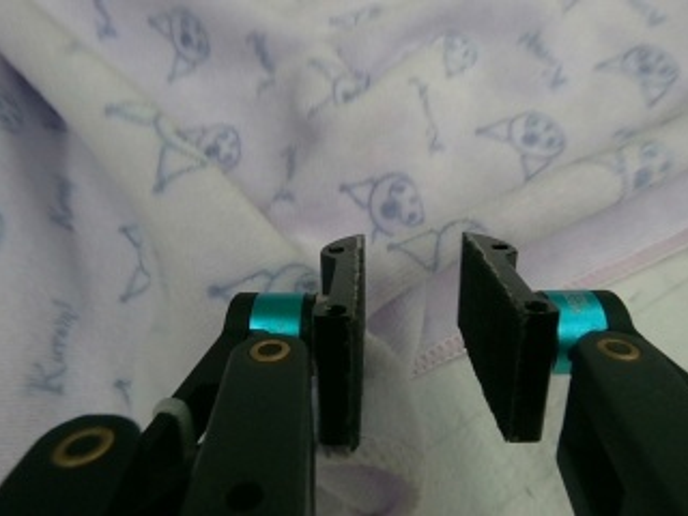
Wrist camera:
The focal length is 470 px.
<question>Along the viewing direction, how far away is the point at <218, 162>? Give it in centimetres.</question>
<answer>15.1 centimetres</answer>
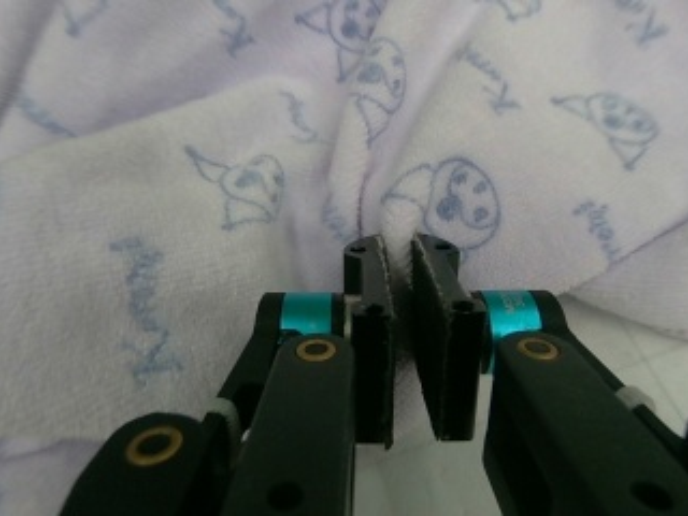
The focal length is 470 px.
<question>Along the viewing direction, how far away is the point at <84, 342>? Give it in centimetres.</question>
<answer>11.1 centimetres</answer>
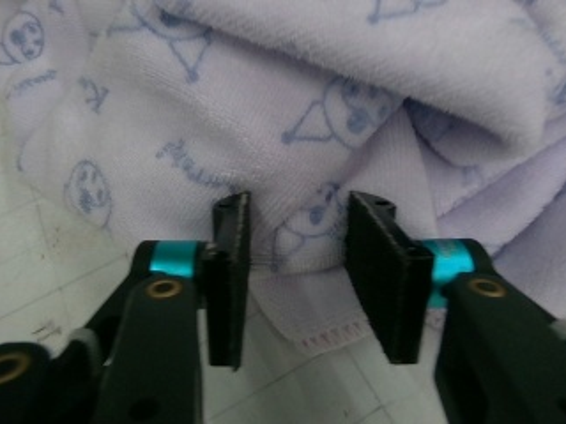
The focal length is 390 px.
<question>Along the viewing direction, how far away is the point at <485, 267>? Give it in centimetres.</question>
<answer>7.5 centimetres</answer>
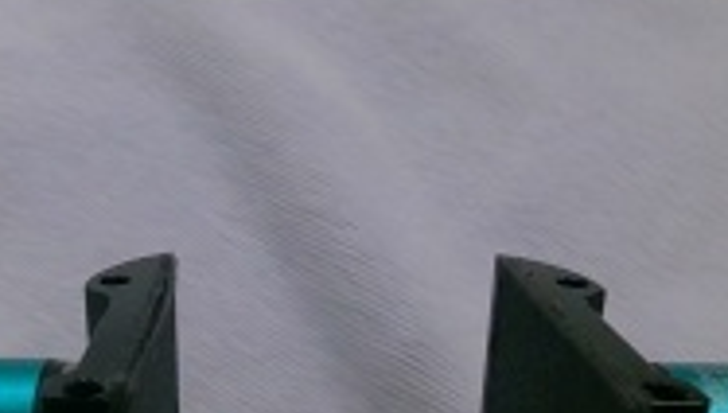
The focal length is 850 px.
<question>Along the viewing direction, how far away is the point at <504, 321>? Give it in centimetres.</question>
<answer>10.2 centimetres</answer>
